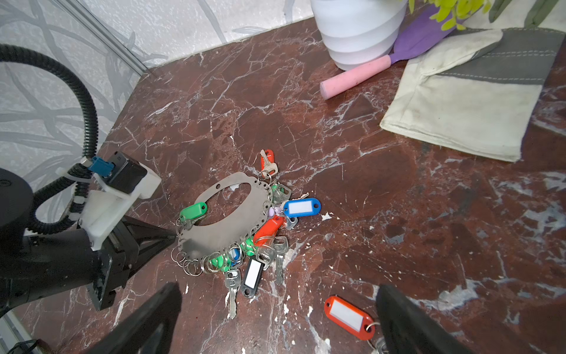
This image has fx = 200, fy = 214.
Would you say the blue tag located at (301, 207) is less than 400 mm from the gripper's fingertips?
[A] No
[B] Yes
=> [B] Yes
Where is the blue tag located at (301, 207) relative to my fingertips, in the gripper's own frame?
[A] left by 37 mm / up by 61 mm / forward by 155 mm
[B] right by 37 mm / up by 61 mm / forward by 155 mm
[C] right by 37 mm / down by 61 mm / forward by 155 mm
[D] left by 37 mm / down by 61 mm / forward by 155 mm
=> [C] right by 37 mm / down by 61 mm / forward by 155 mm
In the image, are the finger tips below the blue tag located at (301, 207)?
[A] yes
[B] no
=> [A] yes
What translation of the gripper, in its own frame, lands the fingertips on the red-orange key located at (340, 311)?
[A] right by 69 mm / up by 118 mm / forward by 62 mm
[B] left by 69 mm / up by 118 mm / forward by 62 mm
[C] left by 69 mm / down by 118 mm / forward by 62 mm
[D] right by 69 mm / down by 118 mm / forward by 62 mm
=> [D] right by 69 mm / down by 118 mm / forward by 62 mm
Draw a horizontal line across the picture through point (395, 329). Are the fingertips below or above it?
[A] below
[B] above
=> [B] above
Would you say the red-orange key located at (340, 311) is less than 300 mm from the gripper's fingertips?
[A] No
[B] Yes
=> [B] Yes
